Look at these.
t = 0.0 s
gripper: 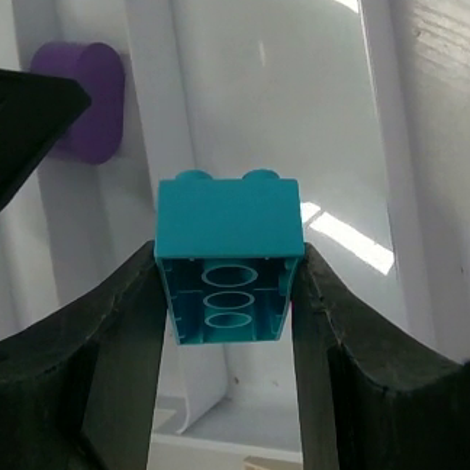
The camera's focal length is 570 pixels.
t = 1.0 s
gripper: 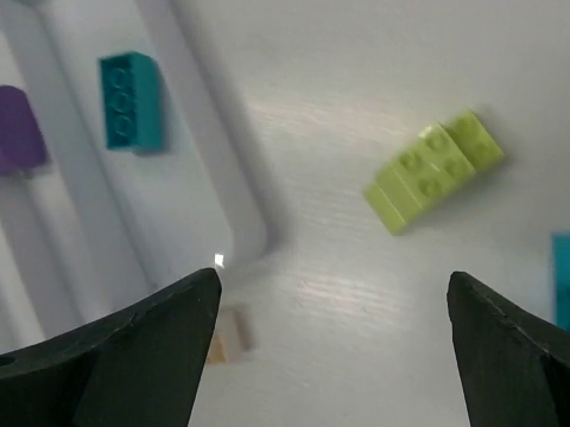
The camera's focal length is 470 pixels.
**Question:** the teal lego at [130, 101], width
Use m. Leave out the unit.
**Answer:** 0.04

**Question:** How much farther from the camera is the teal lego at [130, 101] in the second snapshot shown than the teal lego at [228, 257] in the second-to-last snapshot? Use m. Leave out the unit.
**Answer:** 0.18

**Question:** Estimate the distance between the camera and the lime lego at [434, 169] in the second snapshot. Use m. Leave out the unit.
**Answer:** 0.23

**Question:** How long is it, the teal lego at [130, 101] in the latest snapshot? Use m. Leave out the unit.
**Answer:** 0.07

